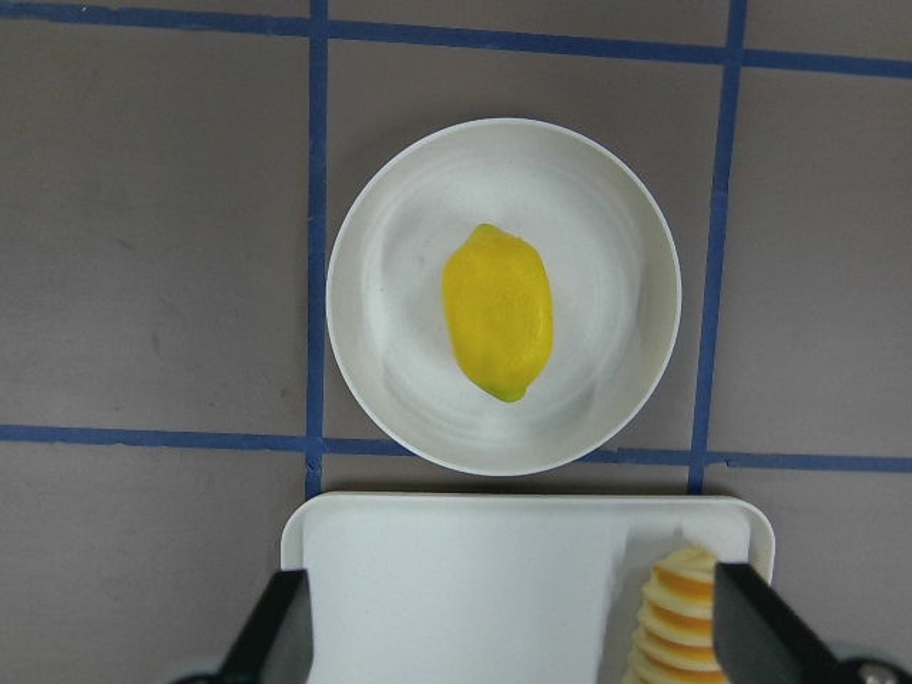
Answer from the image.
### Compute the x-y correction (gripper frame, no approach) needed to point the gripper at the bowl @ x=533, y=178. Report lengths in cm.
Go 3.0 centimetres right and 12.6 centimetres up.

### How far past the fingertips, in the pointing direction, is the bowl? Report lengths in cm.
Approximately 23.4 centimetres.

